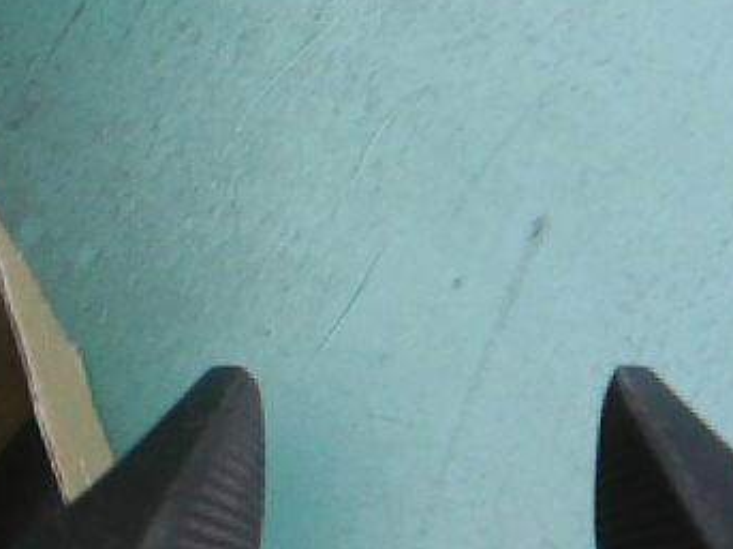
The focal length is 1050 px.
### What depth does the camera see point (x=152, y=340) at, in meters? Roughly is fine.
0.38

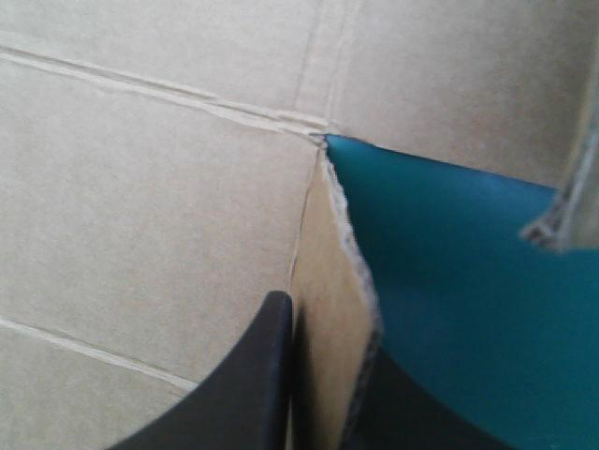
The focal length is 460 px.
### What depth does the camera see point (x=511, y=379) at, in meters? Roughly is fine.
0.15

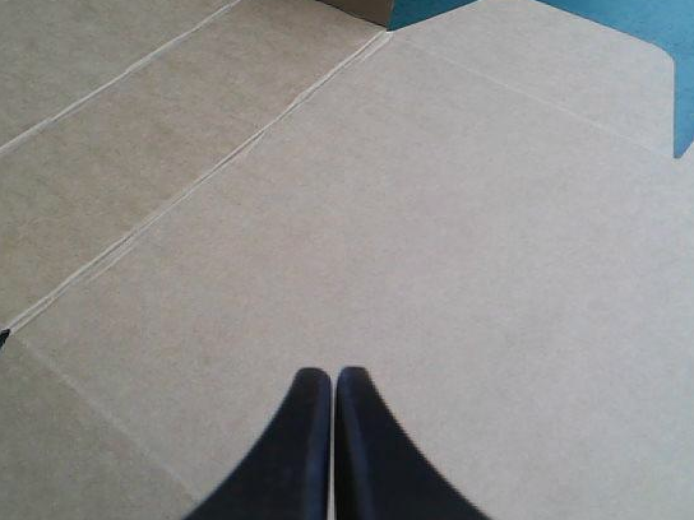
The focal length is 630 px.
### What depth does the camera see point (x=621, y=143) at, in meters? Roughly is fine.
0.35

